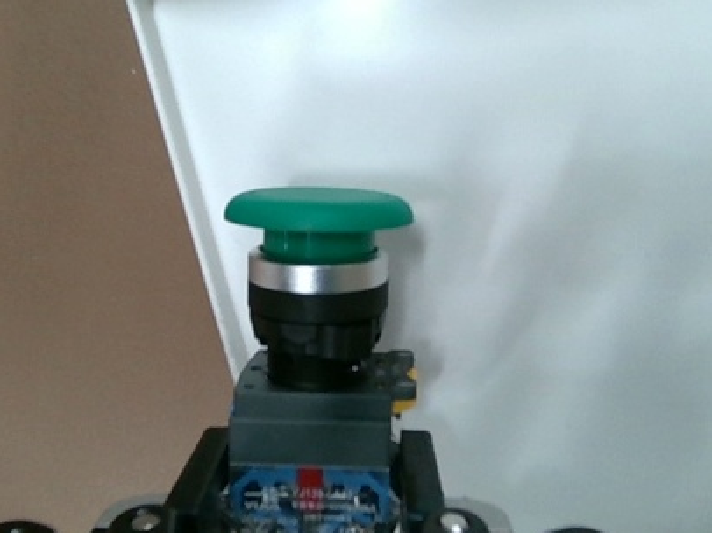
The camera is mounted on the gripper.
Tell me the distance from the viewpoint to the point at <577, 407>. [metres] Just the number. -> 0.177
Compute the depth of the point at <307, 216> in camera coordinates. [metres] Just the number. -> 0.136
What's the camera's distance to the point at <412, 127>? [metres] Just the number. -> 0.165
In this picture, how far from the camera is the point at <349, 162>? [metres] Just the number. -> 0.172
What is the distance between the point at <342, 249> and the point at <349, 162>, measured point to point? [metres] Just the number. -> 0.039
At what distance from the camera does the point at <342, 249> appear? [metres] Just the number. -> 0.141
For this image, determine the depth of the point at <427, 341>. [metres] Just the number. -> 0.185
